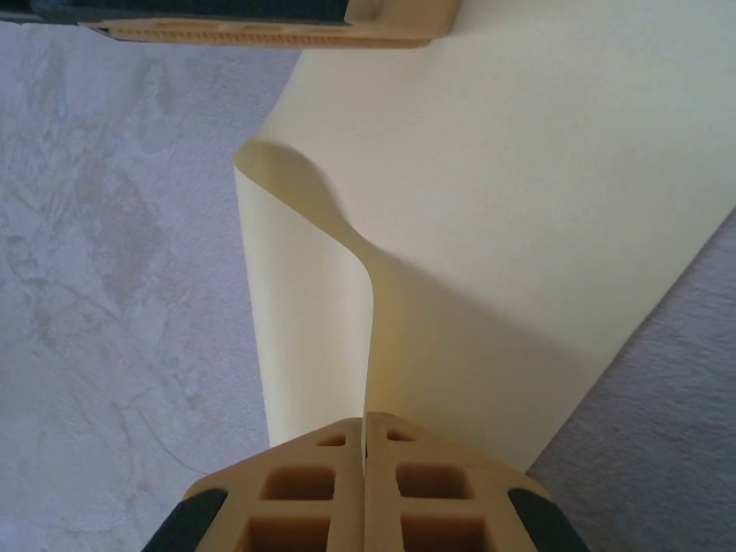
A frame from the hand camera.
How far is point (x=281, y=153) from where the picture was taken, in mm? 120 mm from the camera.
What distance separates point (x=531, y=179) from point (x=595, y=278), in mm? I'd say 21 mm.
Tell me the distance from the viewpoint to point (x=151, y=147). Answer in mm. 157 mm, roughly.
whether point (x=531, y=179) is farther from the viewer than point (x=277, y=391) No.
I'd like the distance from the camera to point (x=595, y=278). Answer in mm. 77 mm, roughly.
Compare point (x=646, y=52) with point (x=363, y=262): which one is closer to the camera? Point (x=646, y=52), by the look of it.
